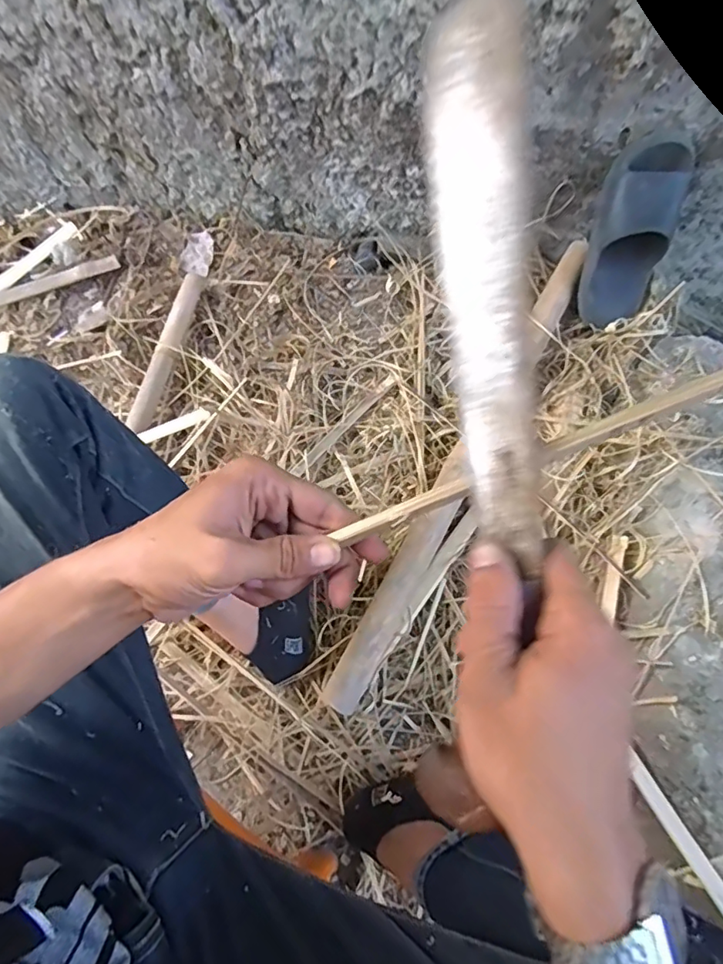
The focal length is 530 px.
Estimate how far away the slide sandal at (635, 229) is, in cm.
84.3
